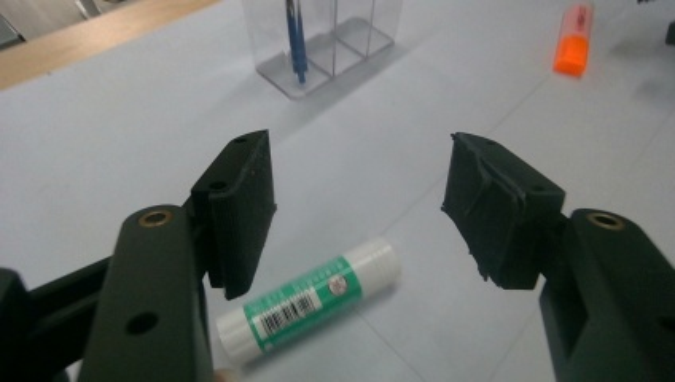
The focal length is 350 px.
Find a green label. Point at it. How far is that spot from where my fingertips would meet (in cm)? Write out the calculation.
Where the fingertips would meet: pixel (352, 176), depth: about 10.8 cm
Green label: pixel (296, 306), depth: about 16.8 cm
Ahead = object depth - fingertip depth = 16.8 - 10.8 = 6.0 cm
Right of the fingertips: about -2.4 cm
Down from the fingertips: about 6.1 cm
Distance = sqrt(ahead^2 + right^2 + down^2) = sqrt(6.0^2 + (-2.4)^2 + 6.1^2) = 8.9 cm
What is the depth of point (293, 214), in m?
0.222
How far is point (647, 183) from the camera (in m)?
0.243
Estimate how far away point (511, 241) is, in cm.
8.3
